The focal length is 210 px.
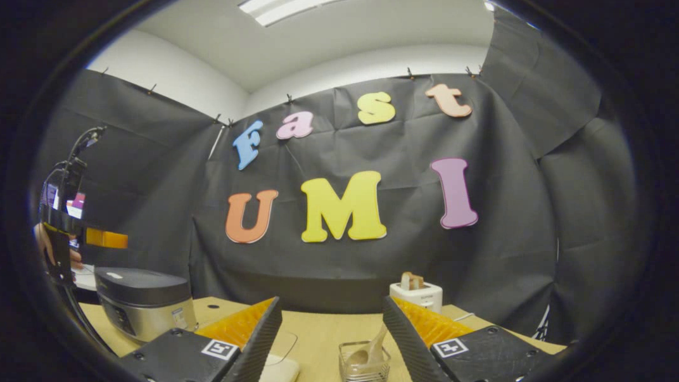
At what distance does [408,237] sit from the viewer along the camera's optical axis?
2.313 feet

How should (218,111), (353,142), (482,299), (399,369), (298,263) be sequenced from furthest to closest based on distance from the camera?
(218,111)
(353,142)
(298,263)
(482,299)
(399,369)

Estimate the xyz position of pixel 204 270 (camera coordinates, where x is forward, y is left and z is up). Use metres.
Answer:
(0.936, 0.790, -0.489)

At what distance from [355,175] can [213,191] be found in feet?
3.01

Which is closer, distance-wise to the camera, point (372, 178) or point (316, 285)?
point (316, 285)

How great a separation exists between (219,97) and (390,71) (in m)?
1.94

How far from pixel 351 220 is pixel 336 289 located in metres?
0.31

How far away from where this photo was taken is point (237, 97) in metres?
2.28

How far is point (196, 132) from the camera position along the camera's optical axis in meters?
1.25

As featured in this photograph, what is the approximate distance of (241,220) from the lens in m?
1.00

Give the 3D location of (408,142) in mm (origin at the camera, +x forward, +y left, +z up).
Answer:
(871, -303, 254)

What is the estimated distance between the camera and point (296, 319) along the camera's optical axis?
0.62 meters

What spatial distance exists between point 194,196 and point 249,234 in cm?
59.0

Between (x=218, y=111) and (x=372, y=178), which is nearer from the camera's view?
(x=372, y=178)

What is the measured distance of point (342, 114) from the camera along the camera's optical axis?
1076 millimetres

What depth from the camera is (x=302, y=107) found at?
4.068 feet

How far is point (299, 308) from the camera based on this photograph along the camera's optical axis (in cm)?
71.9

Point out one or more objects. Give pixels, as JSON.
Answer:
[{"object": "chopstick holder", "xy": [364, 370]}, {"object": "rice cooker", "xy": [140, 301]}]
